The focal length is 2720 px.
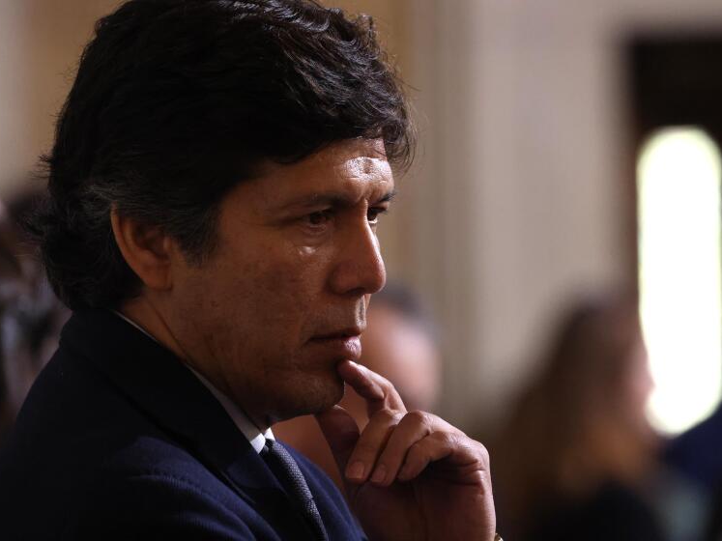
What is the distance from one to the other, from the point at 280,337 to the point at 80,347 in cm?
27

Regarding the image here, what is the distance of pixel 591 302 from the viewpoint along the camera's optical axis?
1076 centimetres

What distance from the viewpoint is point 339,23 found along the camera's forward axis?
3.88m

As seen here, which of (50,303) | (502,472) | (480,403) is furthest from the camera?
(480,403)

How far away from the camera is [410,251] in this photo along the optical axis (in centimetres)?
1603

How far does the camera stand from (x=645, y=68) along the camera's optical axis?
1667cm

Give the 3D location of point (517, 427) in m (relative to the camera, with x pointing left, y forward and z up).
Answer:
(-0.59, 10.16, -0.59)

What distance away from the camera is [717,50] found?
16.7 meters

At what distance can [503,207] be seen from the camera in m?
16.1

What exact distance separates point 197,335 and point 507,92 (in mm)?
12591

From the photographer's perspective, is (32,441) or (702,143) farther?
(702,143)

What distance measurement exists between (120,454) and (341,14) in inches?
36.2

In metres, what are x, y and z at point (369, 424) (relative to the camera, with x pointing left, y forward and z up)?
(-0.01, 4.11, -0.23)

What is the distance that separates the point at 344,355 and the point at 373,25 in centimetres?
58

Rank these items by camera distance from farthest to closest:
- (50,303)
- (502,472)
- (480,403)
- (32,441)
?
(480,403) → (502,472) → (50,303) → (32,441)

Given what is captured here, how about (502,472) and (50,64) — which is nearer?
(502,472)

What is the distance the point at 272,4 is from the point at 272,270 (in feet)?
1.21

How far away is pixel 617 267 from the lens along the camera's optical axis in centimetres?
1619

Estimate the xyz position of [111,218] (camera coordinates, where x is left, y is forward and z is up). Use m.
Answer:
(0.34, 3.75, 0.07)

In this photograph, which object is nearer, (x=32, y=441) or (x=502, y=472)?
(x=32, y=441)

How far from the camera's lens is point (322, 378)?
12.5 feet

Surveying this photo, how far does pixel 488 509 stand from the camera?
421 centimetres

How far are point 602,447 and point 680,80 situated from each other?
7.77 metres
